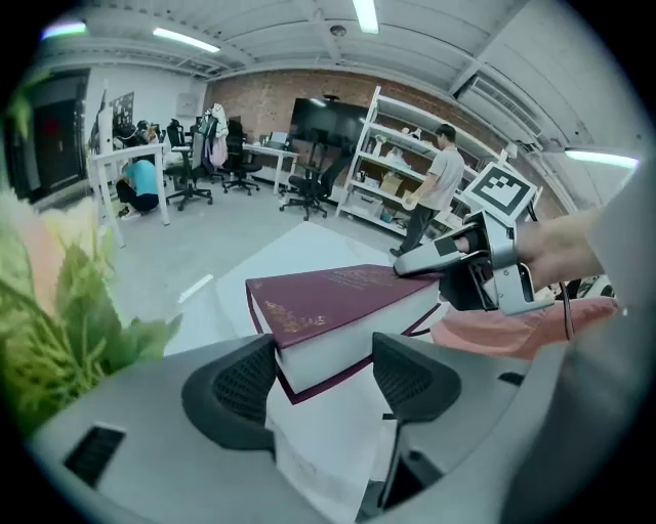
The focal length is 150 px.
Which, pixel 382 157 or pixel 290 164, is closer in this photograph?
pixel 382 157

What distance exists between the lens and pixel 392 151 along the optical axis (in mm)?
1871

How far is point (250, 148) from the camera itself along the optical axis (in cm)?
230.8

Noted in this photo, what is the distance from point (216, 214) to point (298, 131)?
6.186 feet

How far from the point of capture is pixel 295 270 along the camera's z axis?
0.510m

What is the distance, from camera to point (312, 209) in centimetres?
239.7

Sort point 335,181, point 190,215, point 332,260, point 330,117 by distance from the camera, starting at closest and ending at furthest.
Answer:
point 332,260 < point 190,215 < point 330,117 < point 335,181

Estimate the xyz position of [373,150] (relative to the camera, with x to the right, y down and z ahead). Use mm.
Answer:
(757, -1615, 2052)

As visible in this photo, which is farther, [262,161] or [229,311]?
[262,161]

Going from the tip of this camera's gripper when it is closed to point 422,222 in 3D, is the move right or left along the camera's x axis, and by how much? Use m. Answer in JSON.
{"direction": "right", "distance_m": 1.063}

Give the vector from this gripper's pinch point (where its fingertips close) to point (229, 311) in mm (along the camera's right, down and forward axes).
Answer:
(-235, 81, 212)

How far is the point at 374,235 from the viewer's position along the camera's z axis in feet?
7.211

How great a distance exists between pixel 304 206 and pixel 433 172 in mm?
1582

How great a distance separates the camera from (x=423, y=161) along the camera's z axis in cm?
210.4

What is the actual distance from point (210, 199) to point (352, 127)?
2.227m

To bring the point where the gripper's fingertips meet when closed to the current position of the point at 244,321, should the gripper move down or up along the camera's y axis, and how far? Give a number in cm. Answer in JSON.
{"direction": "down", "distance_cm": 10.1}

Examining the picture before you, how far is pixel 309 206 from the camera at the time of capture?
85.75 inches

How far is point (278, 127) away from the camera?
8.196 ft

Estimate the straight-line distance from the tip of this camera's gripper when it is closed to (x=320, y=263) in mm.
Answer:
471

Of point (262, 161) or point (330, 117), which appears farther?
point (262, 161)

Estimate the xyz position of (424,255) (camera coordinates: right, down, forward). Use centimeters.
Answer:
(10.9, 0.0, 15.0)

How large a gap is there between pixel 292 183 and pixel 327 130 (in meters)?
1.154

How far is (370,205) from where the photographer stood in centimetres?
213.2

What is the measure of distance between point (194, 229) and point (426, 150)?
304.9 centimetres

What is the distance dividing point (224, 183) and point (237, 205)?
3.020ft

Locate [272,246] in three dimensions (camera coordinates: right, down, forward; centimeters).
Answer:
(-20.1, -3.6, 57.3)

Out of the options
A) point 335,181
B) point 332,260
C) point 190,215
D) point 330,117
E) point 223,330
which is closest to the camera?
point 223,330
